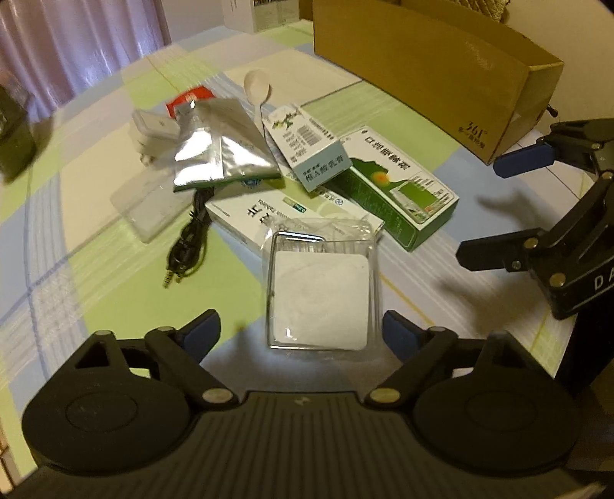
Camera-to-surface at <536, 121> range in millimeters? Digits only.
297

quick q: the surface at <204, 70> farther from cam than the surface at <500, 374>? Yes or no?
yes

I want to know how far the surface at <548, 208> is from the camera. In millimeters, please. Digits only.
242

